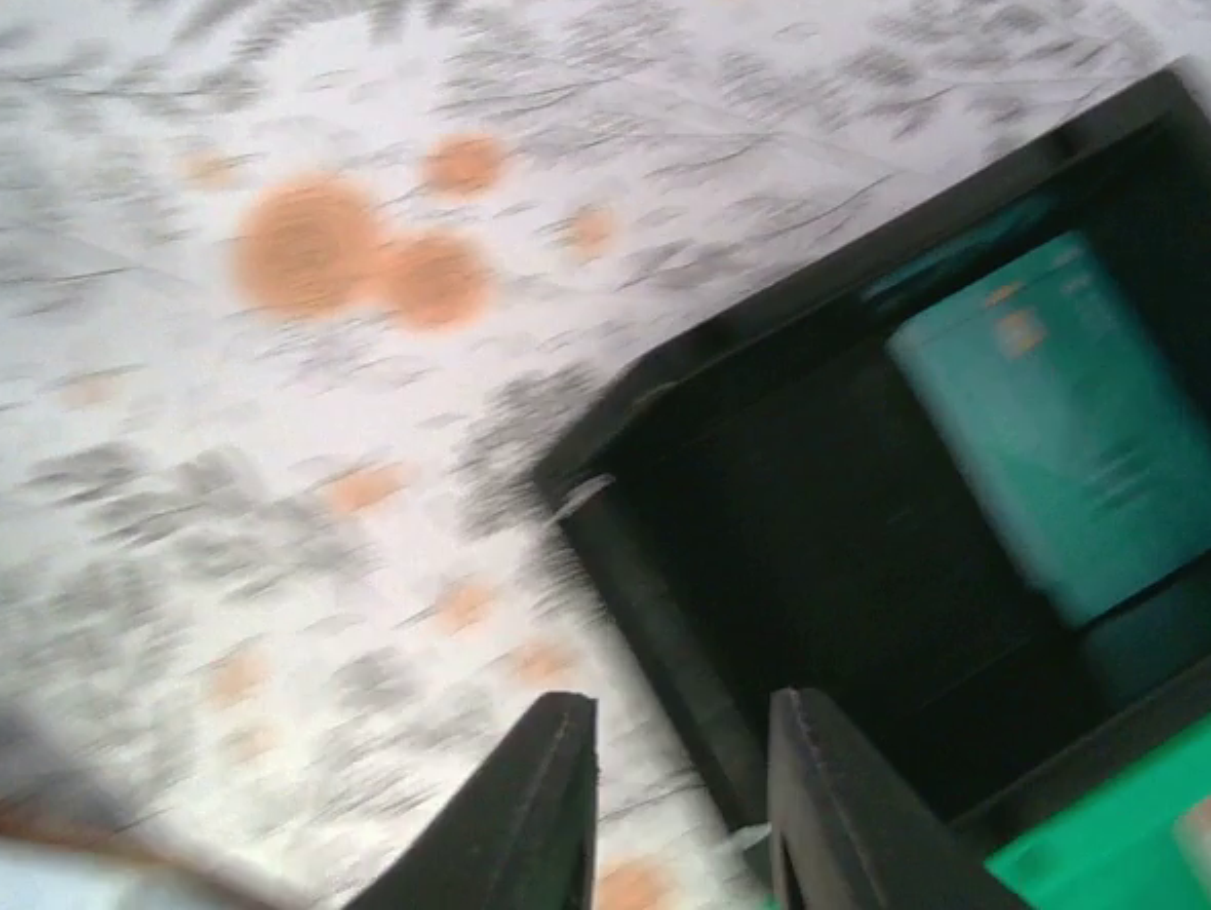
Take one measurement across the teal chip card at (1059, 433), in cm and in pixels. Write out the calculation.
Physical span: about 6.3 cm
Opposite edges: (973, 487), (1165, 369)
Span in pixels = sqrt((1165 - 973)^2 + (487 - 369)^2) = 225 px
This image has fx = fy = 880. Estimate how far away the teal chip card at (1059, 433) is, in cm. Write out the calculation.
Depth = focal length * physical span / span in pixels = 880 * 6.3 / 225 = 24.6 cm
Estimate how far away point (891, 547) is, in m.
0.256
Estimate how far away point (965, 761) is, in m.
0.195
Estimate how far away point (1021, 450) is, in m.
0.244
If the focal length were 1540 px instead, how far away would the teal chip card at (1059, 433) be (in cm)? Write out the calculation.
Depth = focal length * physical span / span in pixels = 1540 * 6.3 / 225 = 43.1 cm
